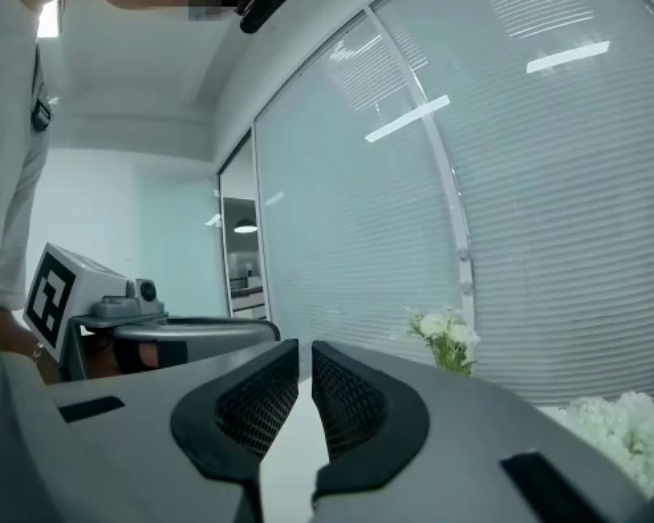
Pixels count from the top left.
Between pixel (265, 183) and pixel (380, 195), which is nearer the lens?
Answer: pixel (380, 195)
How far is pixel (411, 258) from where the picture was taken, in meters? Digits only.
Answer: 0.657
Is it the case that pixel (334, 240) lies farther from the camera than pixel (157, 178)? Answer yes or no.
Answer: No
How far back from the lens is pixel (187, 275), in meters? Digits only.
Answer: 1.683
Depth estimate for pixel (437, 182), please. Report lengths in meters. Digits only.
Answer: 0.570
